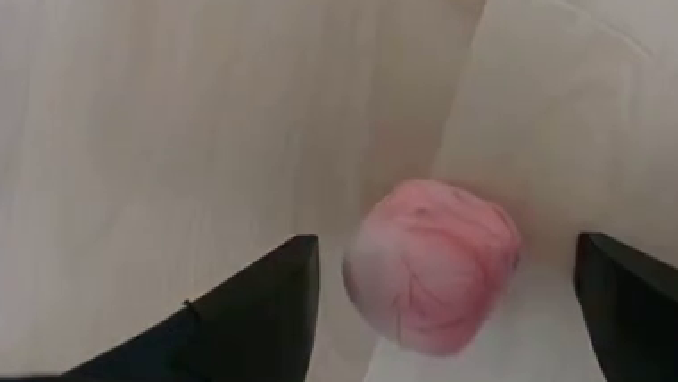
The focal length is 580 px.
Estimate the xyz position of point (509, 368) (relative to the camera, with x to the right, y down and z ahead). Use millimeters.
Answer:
(35, 36, 117)

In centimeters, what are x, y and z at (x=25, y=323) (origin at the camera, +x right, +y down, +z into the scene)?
(-7.8, 3.3, 15.3)

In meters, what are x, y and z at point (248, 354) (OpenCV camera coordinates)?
(-0.010, 0.019, 0.071)

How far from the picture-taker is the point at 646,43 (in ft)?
0.32

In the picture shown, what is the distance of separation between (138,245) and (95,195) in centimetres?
1.5

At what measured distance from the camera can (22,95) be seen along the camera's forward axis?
0.462ft

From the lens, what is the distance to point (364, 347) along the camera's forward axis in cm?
12.6

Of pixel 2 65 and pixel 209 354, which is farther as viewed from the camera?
pixel 2 65

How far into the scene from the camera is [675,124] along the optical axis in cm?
9.9

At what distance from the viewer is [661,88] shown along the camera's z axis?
9.9 cm

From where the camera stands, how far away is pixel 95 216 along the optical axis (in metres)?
0.14

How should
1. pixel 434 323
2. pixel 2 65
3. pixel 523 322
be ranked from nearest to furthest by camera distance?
pixel 434 323, pixel 523 322, pixel 2 65

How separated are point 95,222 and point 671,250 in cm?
12.5

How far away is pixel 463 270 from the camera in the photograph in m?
0.09

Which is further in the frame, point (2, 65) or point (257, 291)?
point (2, 65)

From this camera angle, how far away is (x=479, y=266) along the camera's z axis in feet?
0.30

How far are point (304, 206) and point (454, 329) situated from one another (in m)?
0.05

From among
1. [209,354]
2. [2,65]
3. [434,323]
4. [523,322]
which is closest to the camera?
[209,354]

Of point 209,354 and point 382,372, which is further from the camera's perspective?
point 382,372

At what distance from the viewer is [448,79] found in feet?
0.36

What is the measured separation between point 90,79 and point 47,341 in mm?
67

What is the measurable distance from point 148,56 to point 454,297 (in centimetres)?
8.5
